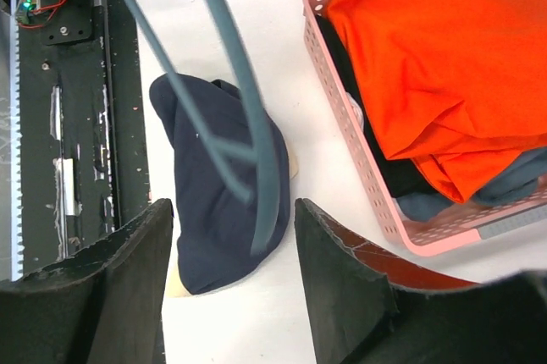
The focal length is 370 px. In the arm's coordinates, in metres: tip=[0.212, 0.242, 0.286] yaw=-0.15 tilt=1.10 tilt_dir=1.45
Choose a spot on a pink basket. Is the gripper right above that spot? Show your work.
Pink basket: pixel (466, 223)
Going straight down, the gripper lands at: (247, 228)
Error right in the picture ≈ 0.215 m
Error up in the picture ≈ 0.003 m
Picture right, in the arm's axes = (cos(yaw), sin(yaw)) = (cos(-0.15), sin(-0.15)) = (0.989, -0.149)
Picture up, in the arm's axes = (-sin(yaw), cos(yaw)) = (0.149, 0.989)
Move = error right * picture right + error up * picture up = 0.215 * (0.989, -0.149) + 0.003 * (0.149, 0.989) = (0.213, -0.029) m
Target = tip + move = (0.212, 0.242) + (0.213, -0.029) = (0.425, 0.213) m
Length of the move = sqrt(0.213^2 + (-0.029)^2) = 0.215 m
Lined up (within 0.02 m)? 0.215 >= 0.02, so no
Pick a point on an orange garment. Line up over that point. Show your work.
Orange garment: pixel (477, 65)
Going straight down, the gripper lands at: (247, 228)
Error right in the picture ≈ 0.211 m
Error up in the picture ≈ 0.143 m
Picture right, in the arm's axes = (cos(yaw), sin(yaw)) = (cos(-0.15), sin(-0.15)) = (0.989, -0.149)
Picture up, in the arm's axes = (-sin(yaw), cos(yaw)) = (0.149, 0.989)
Move = error right * picture right + error up * picture up = 0.211 * (0.989, -0.149) + 0.143 * (0.149, 0.989) = (0.230, 0.110) m
Target = tip + move = (0.212, 0.242) + (0.230, 0.110) = (0.442, 0.352) m
Length of the move = sqrt(0.230^2 + 0.110^2) = 0.255 m
Lined up to begin with (within 0.02 m)? 0.255 >= 0.02, so no
